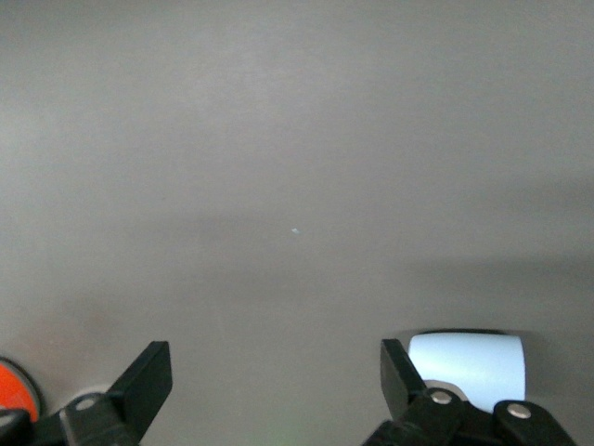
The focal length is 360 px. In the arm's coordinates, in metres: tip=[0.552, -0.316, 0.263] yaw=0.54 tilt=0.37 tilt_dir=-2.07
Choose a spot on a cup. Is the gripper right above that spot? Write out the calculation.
Cup: at (469, 365)
Where the gripper would land: (365, 220)
Error right in the picture ~ 0.118 m
Error up in the picture ~ -0.136 m
Picture right, in the arm's axes = (cos(yaw), sin(yaw)) = (cos(0.54), sin(0.54)) = (0.858, 0.514)
Picture up, in the arm's axes = (-sin(yaw), cos(yaw)) = (-0.514, 0.858)
Move = error right * picture right + error up * picture up = 0.118 * (0.858, 0.514) + (-0.136) * (-0.514, 0.858) = (0.171, -0.056) m
New position = tip + move = (0.552, -0.316) + (0.171, -0.056) = (0.723, -0.372) m
Distance to move = sqrt(0.171**2 + (-0.056)**2) = 0.180 m
Lined up (within 0.02 m)? 0.180 >= 0.02, so no
